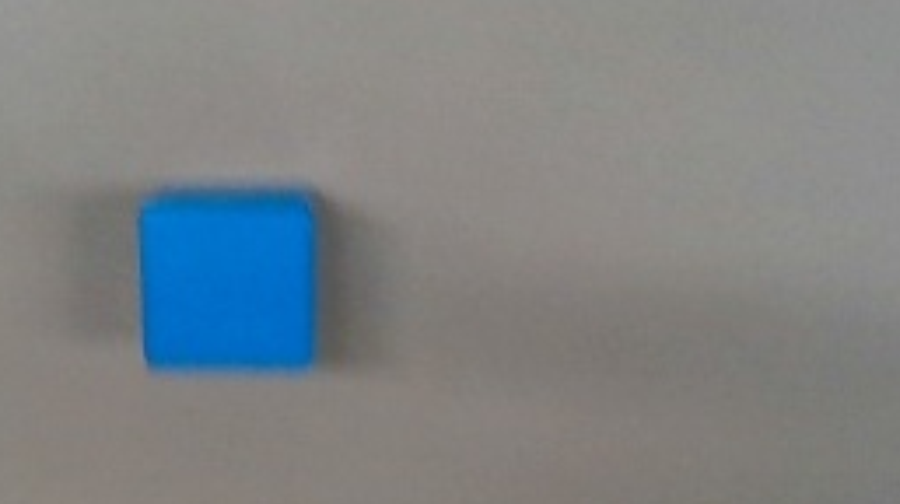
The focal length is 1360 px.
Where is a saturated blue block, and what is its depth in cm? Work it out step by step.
Pixel: (229, 253)
Edge pixels: (229, 190), (229, 369)
Apparent span = 369 - 190 = 179 px
Actual span ≈ 5.2 cm
Distance = focal length · actual span / apparent span = 1360 · 5.2 / 179 = 39.5 cm
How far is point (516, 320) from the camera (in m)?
0.44
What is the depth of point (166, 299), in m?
0.40
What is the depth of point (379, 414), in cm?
45.4
